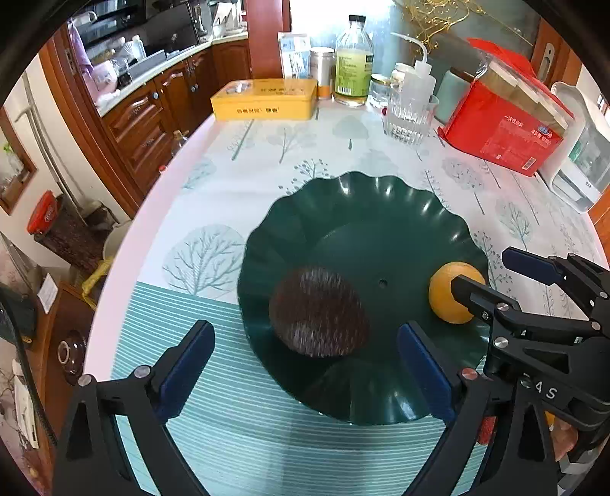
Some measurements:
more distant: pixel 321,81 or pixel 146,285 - pixel 321,81
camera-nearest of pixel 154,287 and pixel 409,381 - pixel 409,381
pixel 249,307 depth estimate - 18 centimetres
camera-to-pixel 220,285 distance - 21 centimetres
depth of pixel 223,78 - 140 centimetres
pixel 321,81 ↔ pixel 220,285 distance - 42 centimetres
